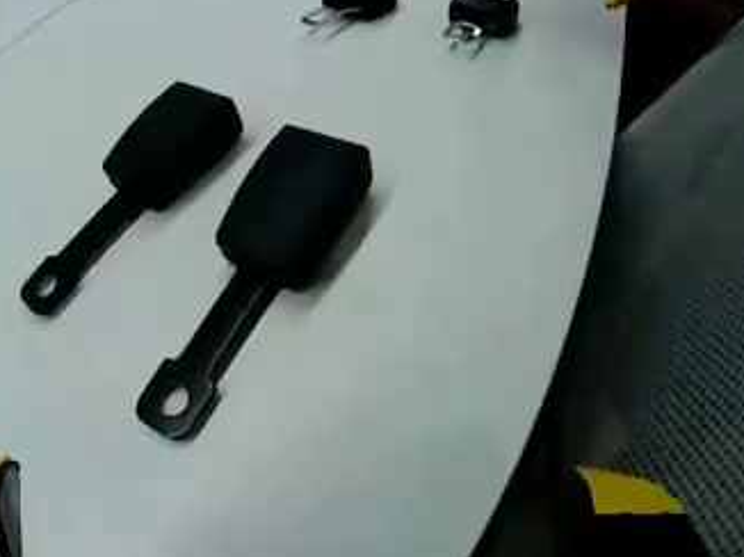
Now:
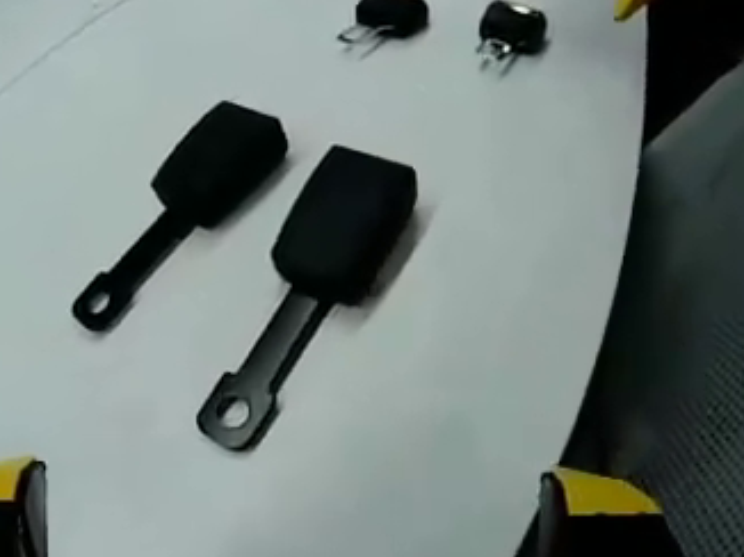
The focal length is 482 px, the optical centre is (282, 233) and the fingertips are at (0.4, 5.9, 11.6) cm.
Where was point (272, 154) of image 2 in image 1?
[226, 135]
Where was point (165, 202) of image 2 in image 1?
[116, 184]
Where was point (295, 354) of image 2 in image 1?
[238, 341]
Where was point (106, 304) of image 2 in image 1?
[53, 288]
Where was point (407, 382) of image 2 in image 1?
[356, 371]
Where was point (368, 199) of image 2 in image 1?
[319, 180]
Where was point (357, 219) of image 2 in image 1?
[307, 201]
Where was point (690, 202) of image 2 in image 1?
[666, 197]
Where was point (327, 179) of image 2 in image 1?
[277, 159]
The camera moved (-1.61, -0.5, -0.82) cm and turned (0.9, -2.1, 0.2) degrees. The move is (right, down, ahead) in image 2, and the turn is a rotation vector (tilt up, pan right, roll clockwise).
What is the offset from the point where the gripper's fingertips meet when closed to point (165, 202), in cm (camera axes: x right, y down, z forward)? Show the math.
Match in image 1: (116, 184)
Lens distortion: too large to triangulate
Depth by eye: about 26.3 cm
Right of the camera = (x - centre x) * depth / focal length = (165 - 282) * 26.3 / 482 = -6.4 cm
Down from the camera = (y - centre y) * depth / focal length = (202 - 233) * 26.3 / 482 = -1.7 cm
Offset = (right, down, depth) - fingertips = (-6.4, -1.7, 26.3) - (0.4, 5.9, 11.6) = (-6.8, -7.6, 14.7) cm
Would the fingertips close on that exact spot? no
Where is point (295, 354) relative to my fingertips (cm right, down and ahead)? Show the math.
Match in image 1: (238, 341)
Lens distortion: small
Without the rotation = (238, 341) rotated by (-0.9, 2.1, -0.2) degrees = (256, 349)
Shift in x = 256 - 295 = -39 px
Pixels from centre = 256 - 282 = -26 px
Depth = (focal length * move right - pixels from centre * move ahead) / shift = (482 * (-1.61) - (-26) * (-0.82)) / (-39) = (-776.02 - 21.32) / (-39) = -797.34 / (-39) = 20.4 cm
Right of the camera: about 0.6 cm
Down from the camera: about 5.3 cm
Offset = (right, down, depth) - fingertips = (0.6, 5.3, 20.4) - (0.4, 5.9, 11.6) = (0.2, -0.6, 8.8) cm
Would the fingertips close on that exact spot? no
